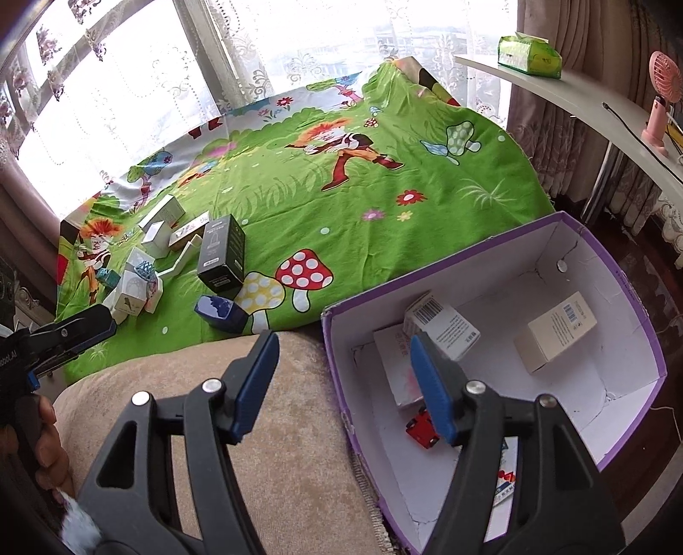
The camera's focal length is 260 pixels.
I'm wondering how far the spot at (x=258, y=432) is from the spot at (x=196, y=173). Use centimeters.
My estimate is 58.3 centimeters.
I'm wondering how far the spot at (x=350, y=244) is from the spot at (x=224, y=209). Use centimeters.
My estimate is 22.7 centimeters.
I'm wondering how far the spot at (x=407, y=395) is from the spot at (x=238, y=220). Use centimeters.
My estimate is 30.5 centimeters.
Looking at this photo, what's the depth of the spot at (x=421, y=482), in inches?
Looks like 7.6 inches.
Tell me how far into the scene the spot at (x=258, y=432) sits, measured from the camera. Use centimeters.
I'd say 12.7 centimeters.
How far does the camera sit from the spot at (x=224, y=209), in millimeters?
372 millimeters or so.
